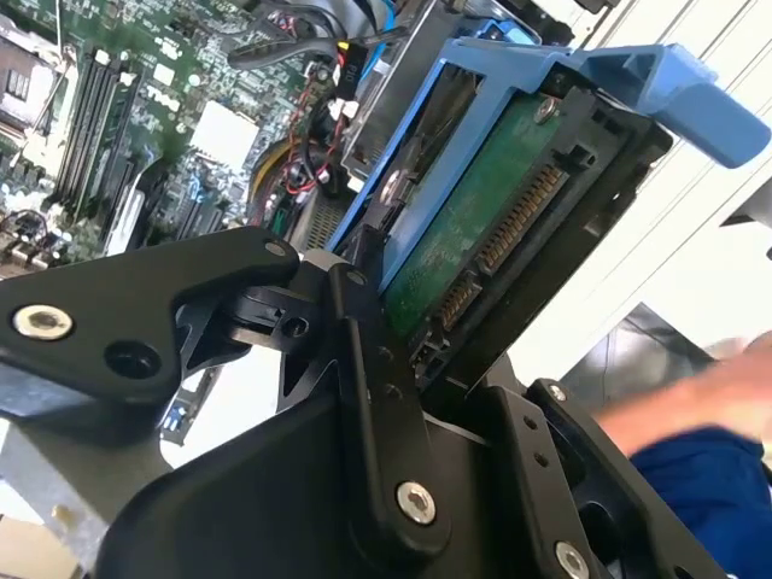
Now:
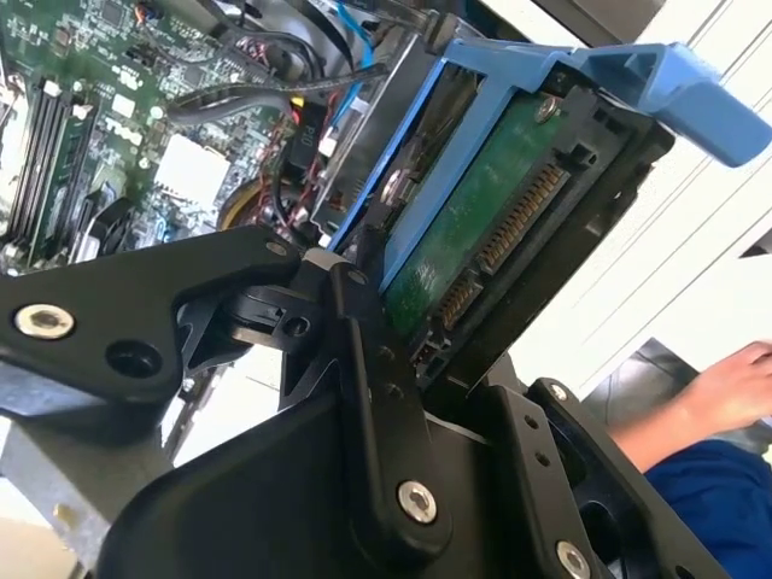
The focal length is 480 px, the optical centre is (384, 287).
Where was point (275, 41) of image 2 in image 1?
[303, 14]
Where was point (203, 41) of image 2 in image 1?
[238, 15]
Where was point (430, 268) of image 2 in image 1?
moved
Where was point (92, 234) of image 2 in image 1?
[138, 188]
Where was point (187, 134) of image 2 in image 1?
[221, 101]
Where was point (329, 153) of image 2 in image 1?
[352, 115]
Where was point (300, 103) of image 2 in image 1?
[346, 46]
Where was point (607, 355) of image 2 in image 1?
[603, 316]
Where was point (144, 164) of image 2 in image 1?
[180, 129]
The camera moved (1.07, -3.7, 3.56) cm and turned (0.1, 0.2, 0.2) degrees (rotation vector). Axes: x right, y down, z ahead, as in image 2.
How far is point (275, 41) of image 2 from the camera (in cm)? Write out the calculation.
Match in image 1: (303, 14)
Lens distortion: small
Corrected for the turn = (303, 14) rotated by (-0.1, -0.2, -0.2) degrees = (300, 15)
Disparity in y = 15 − 41 = -26 px
Pixels from centre = 15 − 287 = -272 px
Depth = (focal length × move down − pixels from centre × move ahead) / disparity = (480 × (-3.7) − (-272) × 3.56) / (-26) = (-1776 − (-968.32)) / (-26) = -807.68 / (-26) = 31.1 cm
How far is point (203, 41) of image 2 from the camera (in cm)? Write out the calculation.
Match in image 1: (238, 15)
Lens distortion: small
Corrected for the turn = (238, 15) rotated by (-0.1, -0.2, -0.2) degrees = (235, 16)
Disparity in x = 235 − 203 = 32 px
Pixels from centre = 235 − 384 = -149 px
Depth = (focal length × move right − pixels from centre × move ahead) / disparity = (480 × 1.07 − (-149) × 3.56) / 32 = (513.6 − (-530.44)) / 32 = 1044.04 / 32 = 32.6 cm
